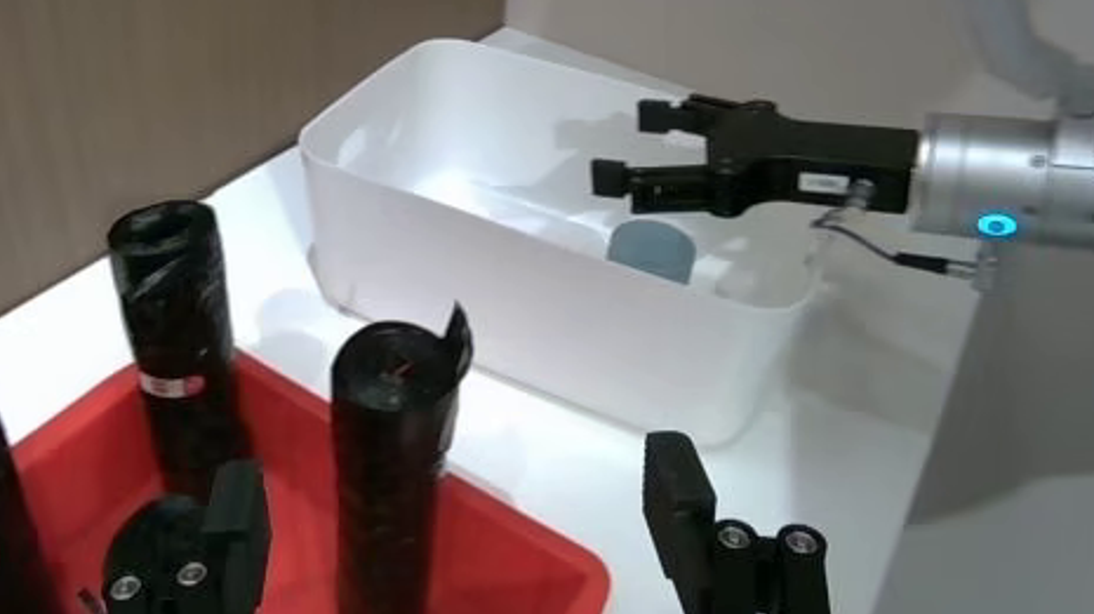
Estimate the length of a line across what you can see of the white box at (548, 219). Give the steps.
Real span ≈ 29.1 cm
Edges: (307, 125), (798, 317)
Span in the image = sqrt((798 - 307)^2 + (317 - 125)^2) = 527 px
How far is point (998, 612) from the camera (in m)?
0.91
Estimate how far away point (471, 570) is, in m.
0.41
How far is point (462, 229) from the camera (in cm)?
49.6
